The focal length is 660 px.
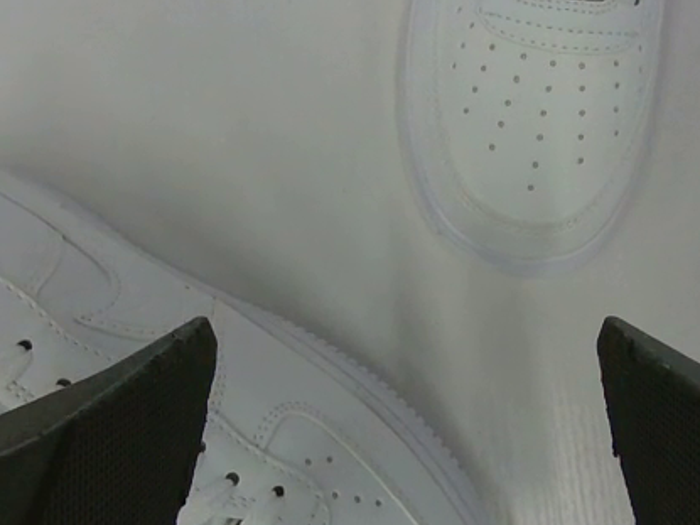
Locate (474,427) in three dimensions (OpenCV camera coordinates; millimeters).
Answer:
(47, 62, 245)

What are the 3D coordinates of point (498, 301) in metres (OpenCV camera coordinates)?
(0.058, 0.015, 0.252)

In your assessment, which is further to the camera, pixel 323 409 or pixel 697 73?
pixel 697 73

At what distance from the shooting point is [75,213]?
227 mm

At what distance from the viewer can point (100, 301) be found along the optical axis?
0.19 m

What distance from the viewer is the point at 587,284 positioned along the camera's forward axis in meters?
0.25

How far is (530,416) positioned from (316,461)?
0.09m

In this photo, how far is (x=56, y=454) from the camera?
87 mm

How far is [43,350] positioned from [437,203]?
0.430 ft

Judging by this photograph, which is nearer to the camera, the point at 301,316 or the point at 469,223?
the point at 469,223

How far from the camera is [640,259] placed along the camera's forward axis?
24.8 cm

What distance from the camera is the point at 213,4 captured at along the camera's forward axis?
0.968 ft

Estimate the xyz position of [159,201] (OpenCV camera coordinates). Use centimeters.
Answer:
(-7.8, -2.5, 28.0)

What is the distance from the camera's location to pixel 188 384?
13.4 cm

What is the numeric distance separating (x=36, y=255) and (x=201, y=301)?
5.2 centimetres

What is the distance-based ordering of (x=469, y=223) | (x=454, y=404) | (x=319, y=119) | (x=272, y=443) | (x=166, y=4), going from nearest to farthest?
(x=272, y=443) < (x=469, y=223) < (x=454, y=404) < (x=319, y=119) < (x=166, y=4)

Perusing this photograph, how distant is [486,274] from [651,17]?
0.11 metres

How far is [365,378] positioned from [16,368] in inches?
4.45

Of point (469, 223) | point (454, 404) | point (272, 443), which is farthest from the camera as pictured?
point (454, 404)

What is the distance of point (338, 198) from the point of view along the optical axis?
0.27 m

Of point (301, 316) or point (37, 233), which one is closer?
point (37, 233)

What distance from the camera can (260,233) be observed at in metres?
0.27

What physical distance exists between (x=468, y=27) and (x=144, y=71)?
150 millimetres
